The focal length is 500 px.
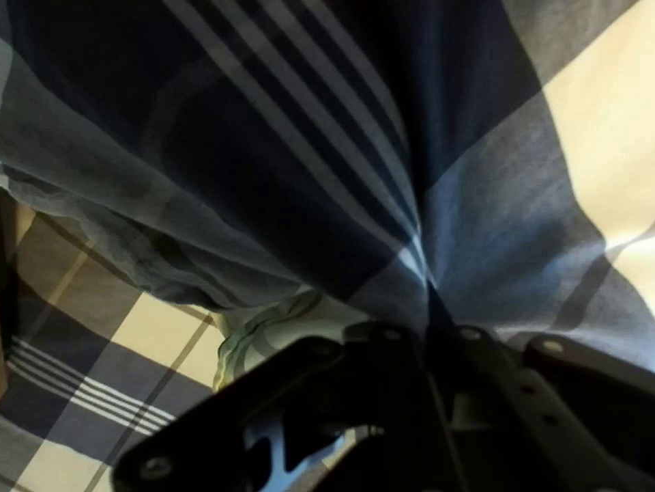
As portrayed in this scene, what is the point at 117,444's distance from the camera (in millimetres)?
603

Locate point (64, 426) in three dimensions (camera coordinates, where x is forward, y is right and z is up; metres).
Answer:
(0.582, -0.310, -0.213)

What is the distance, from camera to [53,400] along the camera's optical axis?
0.570 meters

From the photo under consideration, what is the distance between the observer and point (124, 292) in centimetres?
54.4

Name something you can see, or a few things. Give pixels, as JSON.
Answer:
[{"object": "top pillow", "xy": [286, 130]}]

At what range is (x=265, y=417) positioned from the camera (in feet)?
0.318

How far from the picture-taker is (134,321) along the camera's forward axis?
1.827 ft

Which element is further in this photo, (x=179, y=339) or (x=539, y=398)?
(x=179, y=339)

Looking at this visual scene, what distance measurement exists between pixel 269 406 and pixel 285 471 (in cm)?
1.9

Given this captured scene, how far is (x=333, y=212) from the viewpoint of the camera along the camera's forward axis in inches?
5.17

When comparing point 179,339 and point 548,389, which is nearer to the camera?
point 548,389

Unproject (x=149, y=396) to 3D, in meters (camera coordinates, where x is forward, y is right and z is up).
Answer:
(0.592, -0.213, -0.180)

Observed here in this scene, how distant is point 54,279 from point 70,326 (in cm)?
5.7

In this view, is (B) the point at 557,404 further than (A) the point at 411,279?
No

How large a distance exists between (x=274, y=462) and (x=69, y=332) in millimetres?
527

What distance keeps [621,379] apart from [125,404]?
0.590 meters

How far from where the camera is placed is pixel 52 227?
0.515 metres

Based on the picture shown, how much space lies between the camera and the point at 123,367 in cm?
57.3
